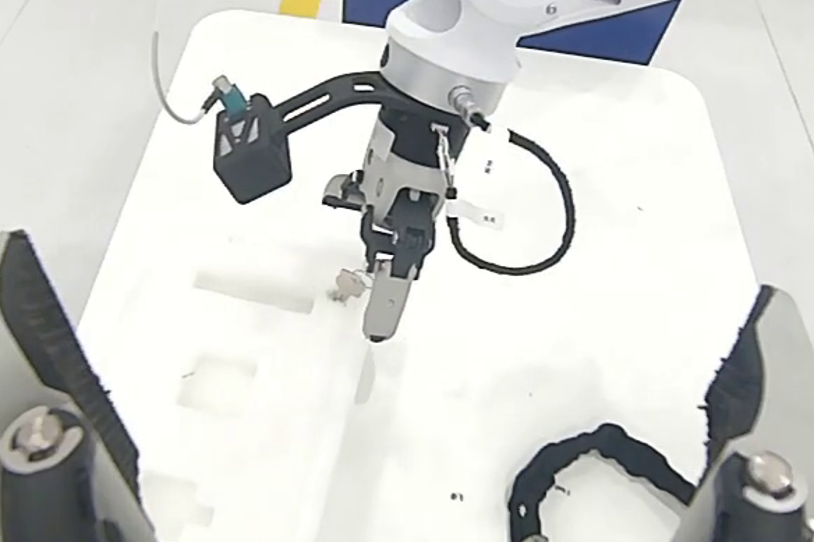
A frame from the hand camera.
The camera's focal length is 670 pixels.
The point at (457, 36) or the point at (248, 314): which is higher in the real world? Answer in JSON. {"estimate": "point at (457, 36)"}
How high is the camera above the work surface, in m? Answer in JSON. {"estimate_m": 0.492}
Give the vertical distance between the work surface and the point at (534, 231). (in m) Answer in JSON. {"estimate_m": 0.000}
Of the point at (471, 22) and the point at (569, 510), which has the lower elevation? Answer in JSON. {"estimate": "point at (569, 510)"}
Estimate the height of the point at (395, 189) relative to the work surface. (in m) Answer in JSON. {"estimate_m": 0.190}
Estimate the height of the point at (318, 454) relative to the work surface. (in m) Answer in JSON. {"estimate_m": 0.035}
